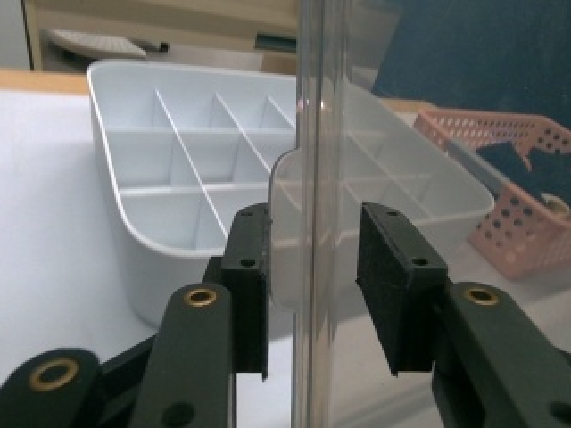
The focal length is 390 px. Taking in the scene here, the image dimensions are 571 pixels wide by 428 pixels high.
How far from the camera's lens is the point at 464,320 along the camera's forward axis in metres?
0.062

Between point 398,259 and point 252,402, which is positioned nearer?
point 398,259

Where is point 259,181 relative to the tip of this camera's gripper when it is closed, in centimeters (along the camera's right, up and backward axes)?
(-2.9, 3.5, -21.4)

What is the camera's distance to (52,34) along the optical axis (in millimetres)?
1676

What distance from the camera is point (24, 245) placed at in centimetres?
26.0

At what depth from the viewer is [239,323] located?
0.254 feet

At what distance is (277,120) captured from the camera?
41.4 cm

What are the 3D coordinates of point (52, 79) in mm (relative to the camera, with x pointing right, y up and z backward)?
(-291, 168, -473)

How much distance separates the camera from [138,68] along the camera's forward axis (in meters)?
0.349

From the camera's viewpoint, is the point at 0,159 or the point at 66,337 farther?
the point at 0,159

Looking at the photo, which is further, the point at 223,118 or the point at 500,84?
the point at 223,118

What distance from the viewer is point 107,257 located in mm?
272

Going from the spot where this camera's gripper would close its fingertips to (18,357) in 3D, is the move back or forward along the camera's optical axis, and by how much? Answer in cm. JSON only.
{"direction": "forward", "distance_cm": 9.2}

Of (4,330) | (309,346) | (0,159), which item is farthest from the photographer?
(0,159)

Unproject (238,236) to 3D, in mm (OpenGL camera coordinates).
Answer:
(-11, -5, -89)

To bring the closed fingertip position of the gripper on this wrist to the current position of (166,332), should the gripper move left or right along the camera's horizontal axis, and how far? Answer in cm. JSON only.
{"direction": "left", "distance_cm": 2.5}

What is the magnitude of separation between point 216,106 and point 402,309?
35.9cm

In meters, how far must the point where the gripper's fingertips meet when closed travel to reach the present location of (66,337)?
0.184

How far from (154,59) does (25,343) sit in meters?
2.053

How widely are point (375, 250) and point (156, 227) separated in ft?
0.706

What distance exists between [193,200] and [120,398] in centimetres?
21.8

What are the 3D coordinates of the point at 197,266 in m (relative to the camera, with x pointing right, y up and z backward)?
(-0.047, -0.028, -0.204)

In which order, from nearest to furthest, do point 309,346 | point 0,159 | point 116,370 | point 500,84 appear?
point 116,370 → point 309,346 → point 500,84 → point 0,159

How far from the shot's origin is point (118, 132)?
0.301 metres

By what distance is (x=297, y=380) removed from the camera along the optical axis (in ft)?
0.334

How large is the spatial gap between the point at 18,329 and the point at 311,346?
0.645 feet

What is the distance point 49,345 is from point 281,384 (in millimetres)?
137
